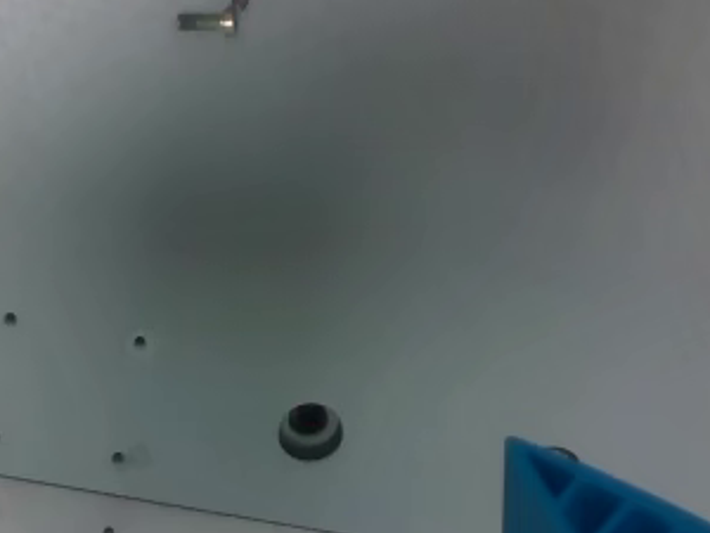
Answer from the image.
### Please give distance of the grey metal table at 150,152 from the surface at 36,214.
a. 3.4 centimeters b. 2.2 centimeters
a

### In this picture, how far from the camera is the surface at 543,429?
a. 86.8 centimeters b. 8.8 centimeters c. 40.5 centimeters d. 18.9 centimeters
c

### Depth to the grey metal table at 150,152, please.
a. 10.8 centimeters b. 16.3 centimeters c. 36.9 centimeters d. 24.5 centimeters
c

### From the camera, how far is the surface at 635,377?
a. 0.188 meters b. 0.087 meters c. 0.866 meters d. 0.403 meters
d

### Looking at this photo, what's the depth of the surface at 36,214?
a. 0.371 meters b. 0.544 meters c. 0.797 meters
a

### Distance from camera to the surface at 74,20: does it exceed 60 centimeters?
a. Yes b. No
b

